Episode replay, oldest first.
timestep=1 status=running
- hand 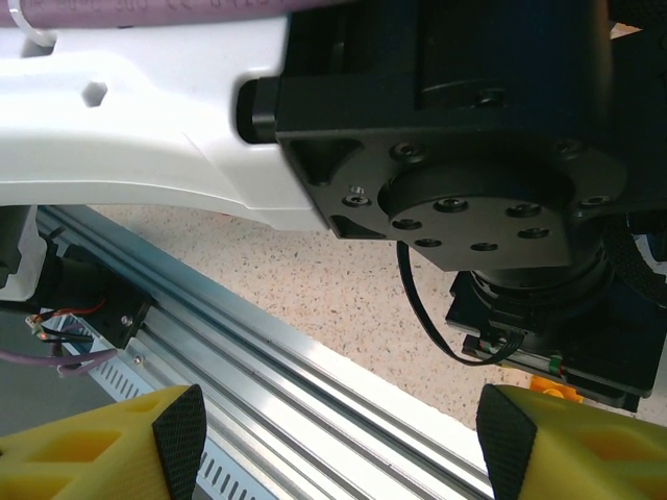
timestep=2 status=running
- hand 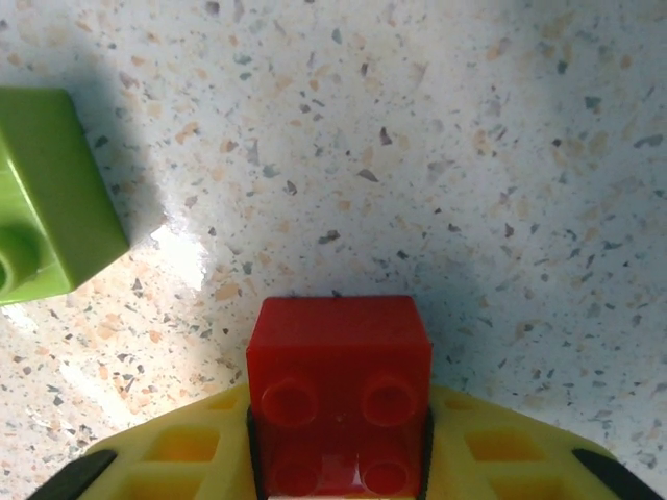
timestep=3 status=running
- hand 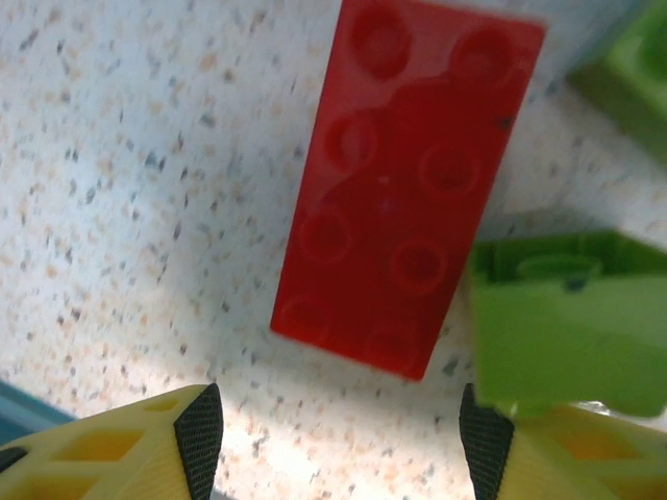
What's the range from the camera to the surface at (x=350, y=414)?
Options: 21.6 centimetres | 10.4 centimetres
10.4 centimetres
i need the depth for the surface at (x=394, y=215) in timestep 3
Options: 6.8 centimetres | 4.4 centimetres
6.8 centimetres
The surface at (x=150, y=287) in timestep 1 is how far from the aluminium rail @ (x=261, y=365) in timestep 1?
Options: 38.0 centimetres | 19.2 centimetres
19.2 centimetres
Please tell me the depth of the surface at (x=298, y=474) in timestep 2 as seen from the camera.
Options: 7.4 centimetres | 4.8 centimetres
7.4 centimetres
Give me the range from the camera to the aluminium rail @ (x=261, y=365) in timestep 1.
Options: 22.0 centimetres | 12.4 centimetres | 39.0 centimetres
39.0 centimetres
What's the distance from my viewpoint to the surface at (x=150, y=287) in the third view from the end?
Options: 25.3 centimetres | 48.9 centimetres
48.9 centimetres
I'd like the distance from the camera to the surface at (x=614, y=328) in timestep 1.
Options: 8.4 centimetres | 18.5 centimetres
18.5 centimetres
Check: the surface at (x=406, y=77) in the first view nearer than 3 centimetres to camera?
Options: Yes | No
No
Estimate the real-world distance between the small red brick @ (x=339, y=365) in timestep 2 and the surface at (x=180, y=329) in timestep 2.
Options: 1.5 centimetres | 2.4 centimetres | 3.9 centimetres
3.9 centimetres
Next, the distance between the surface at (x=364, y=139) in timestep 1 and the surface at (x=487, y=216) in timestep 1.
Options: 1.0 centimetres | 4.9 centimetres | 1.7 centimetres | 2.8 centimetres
2.8 centimetres
